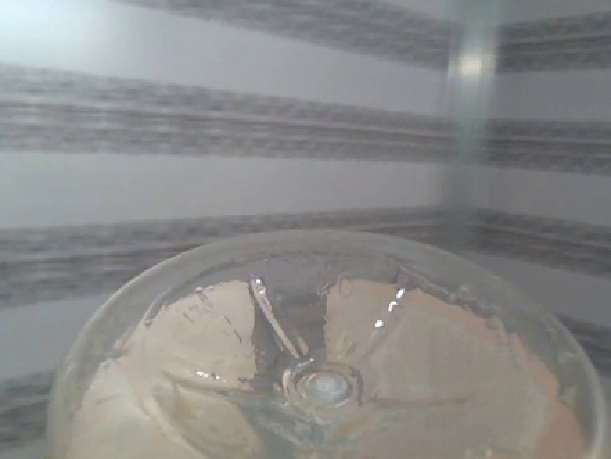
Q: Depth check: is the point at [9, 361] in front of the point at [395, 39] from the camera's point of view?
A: Yep
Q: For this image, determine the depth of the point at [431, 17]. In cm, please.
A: 78.8 centimetres
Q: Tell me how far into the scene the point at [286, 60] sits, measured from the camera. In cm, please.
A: 63.3 centimetres
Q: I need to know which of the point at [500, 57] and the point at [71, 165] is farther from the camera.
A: The point at [500, 57]
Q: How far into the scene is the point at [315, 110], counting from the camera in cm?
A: 67.2 centimetres
